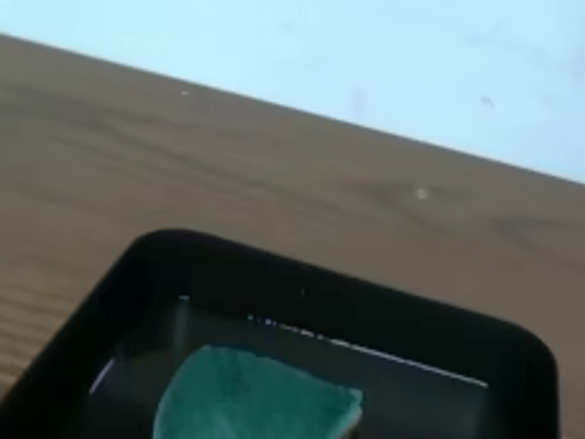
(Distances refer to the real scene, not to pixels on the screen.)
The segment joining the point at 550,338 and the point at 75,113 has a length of 0.330 m.
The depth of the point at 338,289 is 0.365 m.
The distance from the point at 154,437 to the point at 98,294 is 0.068 m.
